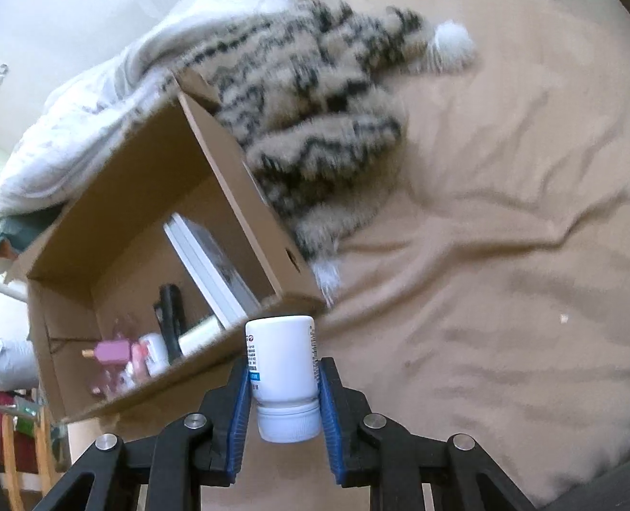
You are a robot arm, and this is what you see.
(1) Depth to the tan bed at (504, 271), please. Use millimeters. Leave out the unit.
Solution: 169
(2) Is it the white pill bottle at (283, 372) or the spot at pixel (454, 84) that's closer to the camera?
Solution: white pill bottle at (283, 372)
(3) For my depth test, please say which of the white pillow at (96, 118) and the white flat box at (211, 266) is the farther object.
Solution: white pillow
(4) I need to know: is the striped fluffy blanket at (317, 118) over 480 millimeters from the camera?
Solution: no
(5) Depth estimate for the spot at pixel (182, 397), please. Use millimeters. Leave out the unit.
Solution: 223
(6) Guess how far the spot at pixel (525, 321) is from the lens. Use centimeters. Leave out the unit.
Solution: 15.0
